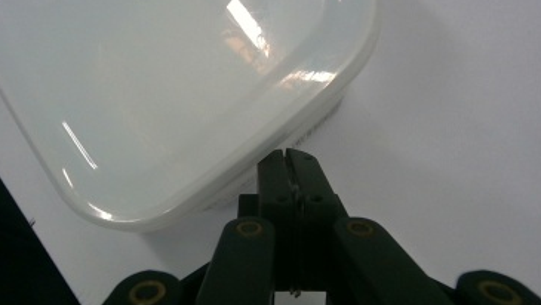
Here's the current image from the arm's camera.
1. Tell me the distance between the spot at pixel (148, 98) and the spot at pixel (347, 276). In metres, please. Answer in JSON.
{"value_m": 0.139}
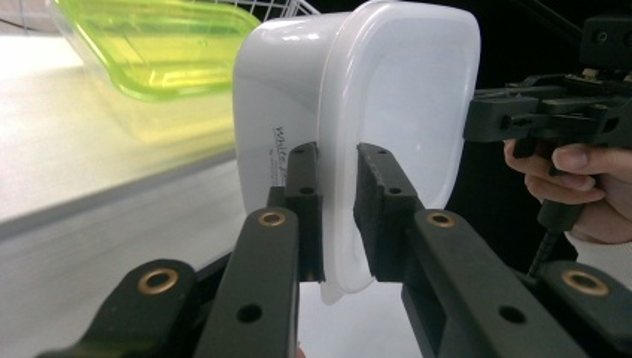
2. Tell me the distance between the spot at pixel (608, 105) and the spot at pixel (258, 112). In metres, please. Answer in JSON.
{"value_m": 0.187}
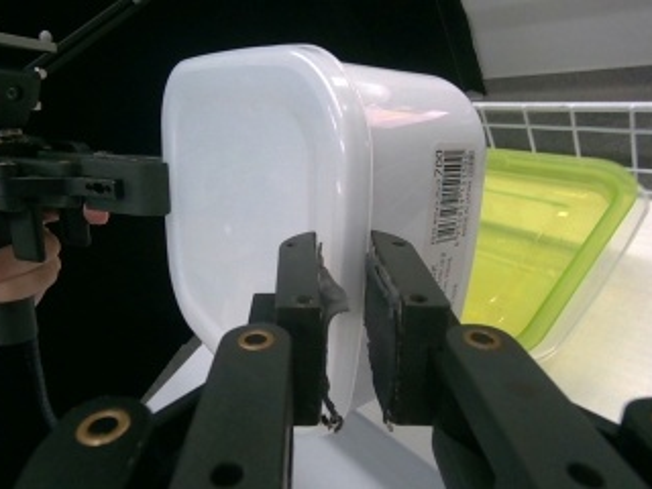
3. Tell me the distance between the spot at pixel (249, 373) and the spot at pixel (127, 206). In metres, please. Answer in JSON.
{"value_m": 0.156}
